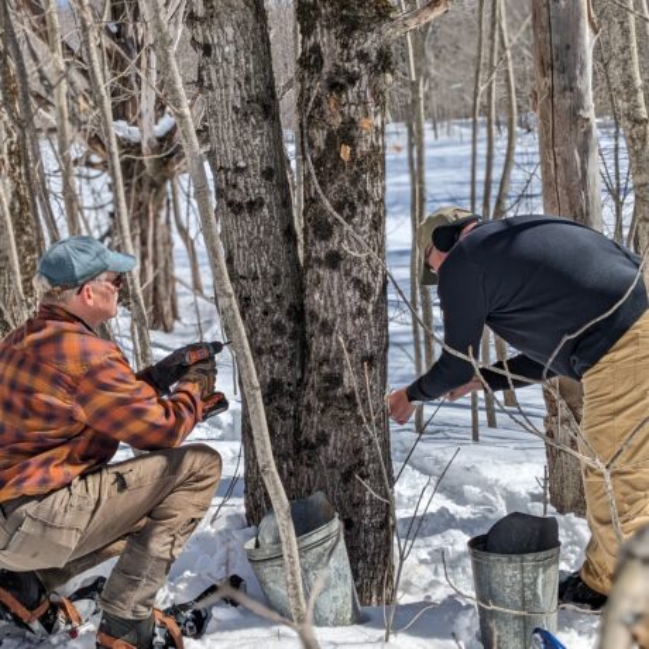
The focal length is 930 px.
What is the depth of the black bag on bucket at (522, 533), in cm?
331.4
